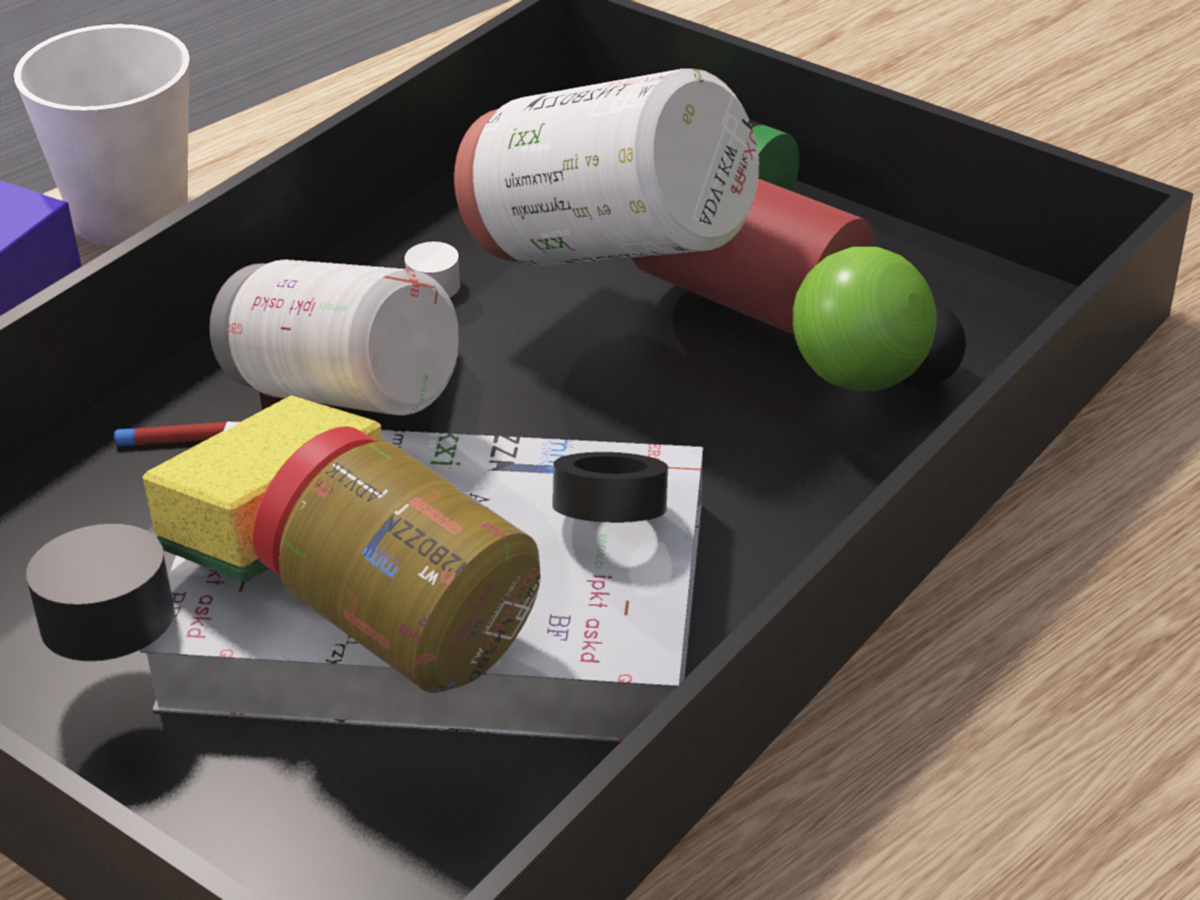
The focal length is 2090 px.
### farther from camera: the cup at pixel <114, 144> than the jar at pixel <337, 334>?
yes

### farther from camera: pixel <992, 95> than pixel <950, 299>?
yes

### farther from camera: pixel <72, 877> than the cap at pixel <436, 264>?
no

### farther from camera: pixel <772, 338> than pixel <405, 565>?
yes

### farther from camera: pixel <674, 44> than pixel <443, 570>?
yes

### Tell me how far it is between the jar at pixel <337, 334> and the cap at pixel <436, 264>. Use cm. Just the number.
19.9

